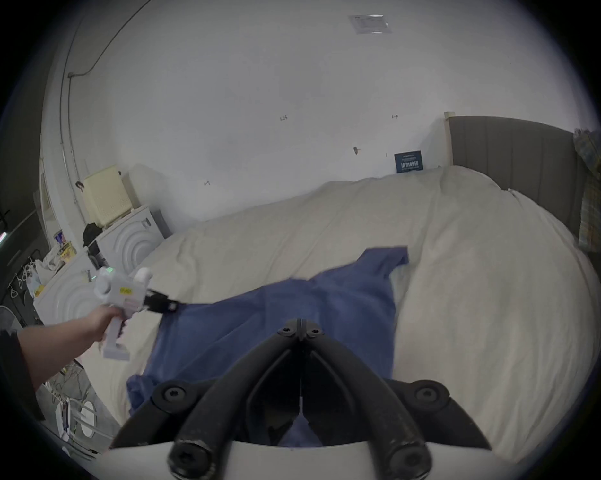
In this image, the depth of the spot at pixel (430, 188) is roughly 23 in.
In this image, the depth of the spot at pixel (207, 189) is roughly 45 in.
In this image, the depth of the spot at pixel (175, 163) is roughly 42 in.
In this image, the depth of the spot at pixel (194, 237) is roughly 36 in.
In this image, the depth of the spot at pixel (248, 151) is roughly 39 in.
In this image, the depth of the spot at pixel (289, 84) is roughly 30 in.
